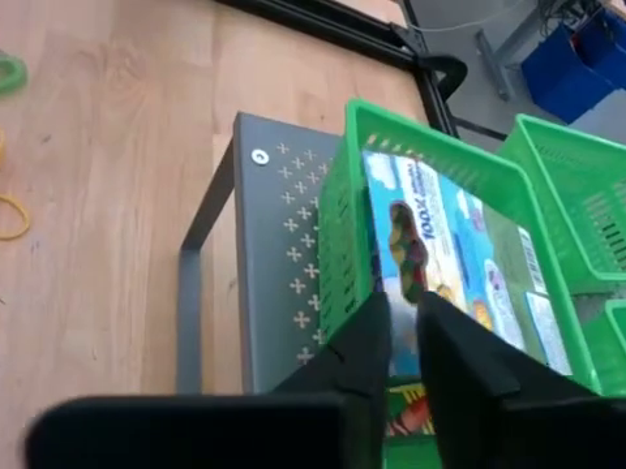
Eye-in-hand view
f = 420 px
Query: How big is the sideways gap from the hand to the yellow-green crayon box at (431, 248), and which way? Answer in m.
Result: Roughly 0.013 m to the right.
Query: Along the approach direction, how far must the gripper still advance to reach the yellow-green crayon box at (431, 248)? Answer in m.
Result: It's 0.034 m.
